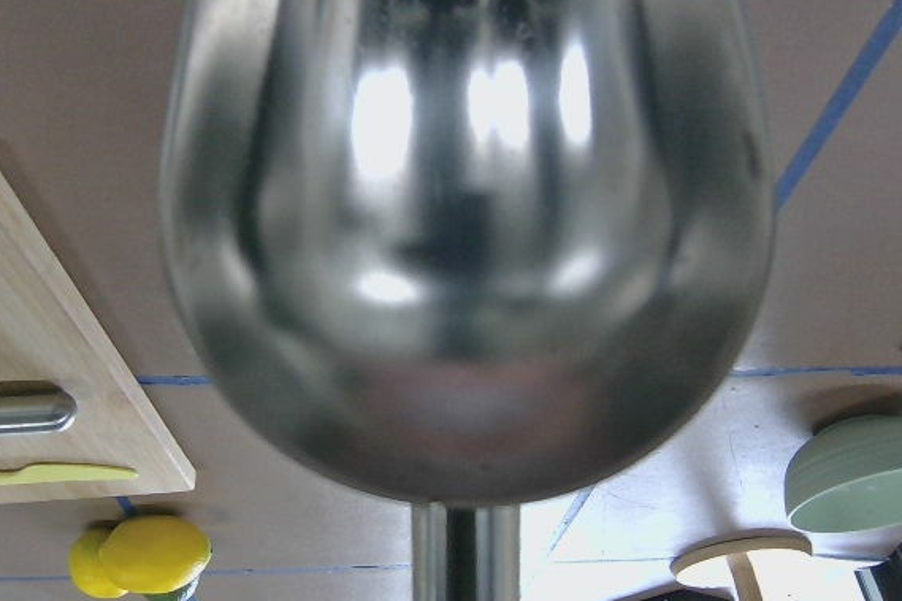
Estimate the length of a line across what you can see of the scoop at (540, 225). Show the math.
Physical size ≈ 8.6 cm
Endpoints: (164, 225), (771, 225)
Size in the image = 771 - 164 = 607 px
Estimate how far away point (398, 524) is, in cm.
69.2
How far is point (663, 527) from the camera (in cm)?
72.9
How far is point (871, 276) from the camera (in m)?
0.402
